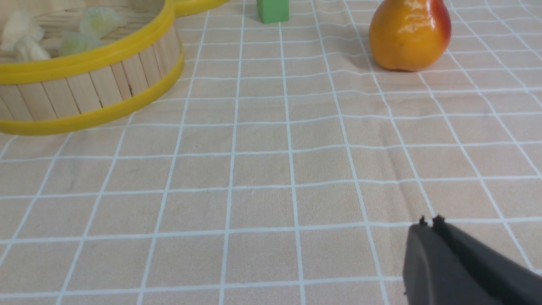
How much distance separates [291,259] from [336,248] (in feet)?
0.10

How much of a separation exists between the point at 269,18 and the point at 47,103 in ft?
0.87

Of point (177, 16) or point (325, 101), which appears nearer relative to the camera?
point (325, 101)

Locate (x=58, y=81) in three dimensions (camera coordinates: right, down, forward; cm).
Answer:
(-17.4, -6.2, 30.4)

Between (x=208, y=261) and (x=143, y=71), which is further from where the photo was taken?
(x=143, y=71)

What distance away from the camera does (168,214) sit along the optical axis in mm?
278

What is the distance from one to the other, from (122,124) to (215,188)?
0.12 metres

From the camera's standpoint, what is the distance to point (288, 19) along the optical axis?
482 millimetres

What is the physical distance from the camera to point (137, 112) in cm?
36.6

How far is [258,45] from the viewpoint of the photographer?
1.470ft

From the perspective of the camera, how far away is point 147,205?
0.28 meters

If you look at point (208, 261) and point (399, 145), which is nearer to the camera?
point (208, 261)

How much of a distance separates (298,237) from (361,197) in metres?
0.06

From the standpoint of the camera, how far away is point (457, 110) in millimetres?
356

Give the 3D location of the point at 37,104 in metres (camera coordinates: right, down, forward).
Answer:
(-0.199, -0.046, 0.319)

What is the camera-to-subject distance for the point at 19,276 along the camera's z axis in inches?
9.61

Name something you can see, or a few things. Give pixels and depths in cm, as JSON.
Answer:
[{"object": "steamer", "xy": [85, 114], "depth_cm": 33.7}]

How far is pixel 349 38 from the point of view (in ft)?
1.49
